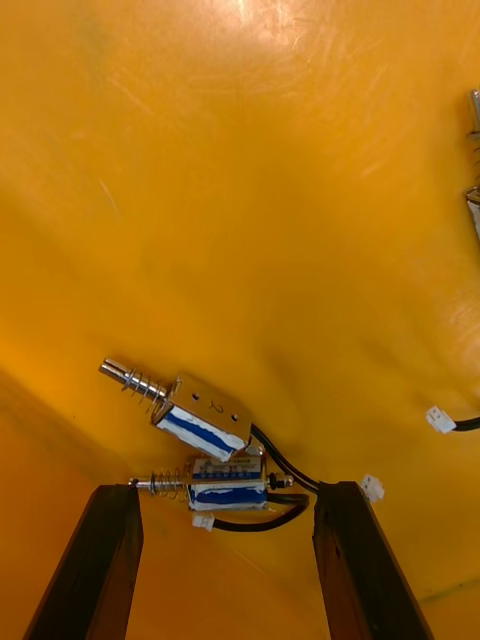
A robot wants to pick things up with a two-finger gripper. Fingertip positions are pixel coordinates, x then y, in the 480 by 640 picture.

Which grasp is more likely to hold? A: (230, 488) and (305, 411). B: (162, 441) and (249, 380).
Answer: B

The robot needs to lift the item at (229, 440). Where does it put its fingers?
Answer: [[149, 433], [205, 357]]

